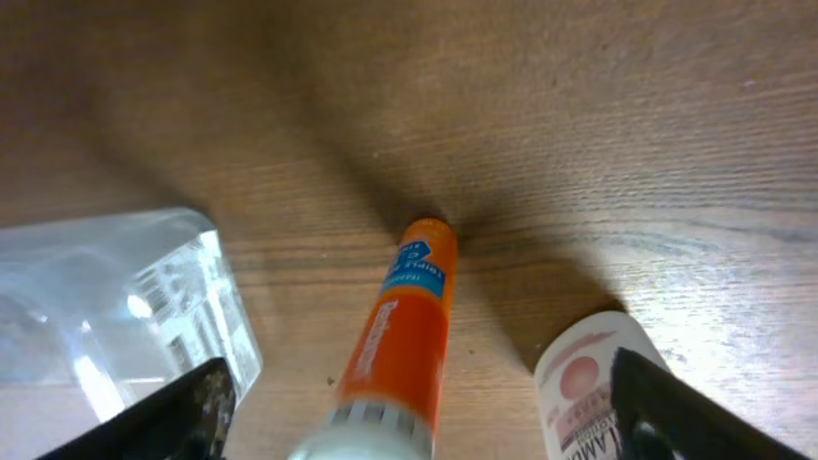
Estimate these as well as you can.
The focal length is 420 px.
Question: How far do I shift left or right to line up with the container seen at column 123, row 311 in cm?
Answer: Best guess: 10.5cm to the left.

Question: Give the depth of the container seen at column 123, row 311 relative to the camera. Use cm.
Answer: Estimated at 15.3cm.

